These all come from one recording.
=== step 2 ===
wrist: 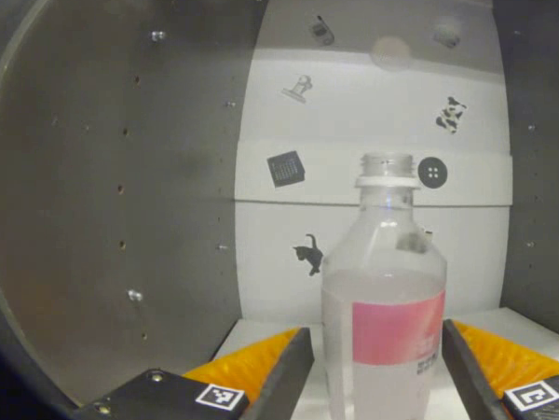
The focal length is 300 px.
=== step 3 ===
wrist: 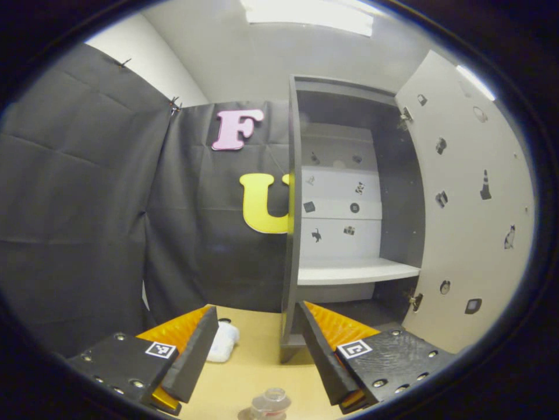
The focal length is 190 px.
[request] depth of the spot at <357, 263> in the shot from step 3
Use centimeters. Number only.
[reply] 57.7
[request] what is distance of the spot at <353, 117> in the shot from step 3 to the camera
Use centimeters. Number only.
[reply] 66.3
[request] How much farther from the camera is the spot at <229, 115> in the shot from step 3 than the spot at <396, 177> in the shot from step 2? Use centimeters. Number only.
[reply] 91.4
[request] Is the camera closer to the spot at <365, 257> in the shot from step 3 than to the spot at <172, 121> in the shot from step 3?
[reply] Yes.
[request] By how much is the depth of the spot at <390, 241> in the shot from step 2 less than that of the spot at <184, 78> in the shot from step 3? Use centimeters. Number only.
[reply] 148.5
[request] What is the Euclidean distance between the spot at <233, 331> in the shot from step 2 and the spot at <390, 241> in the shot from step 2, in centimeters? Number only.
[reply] 29.0
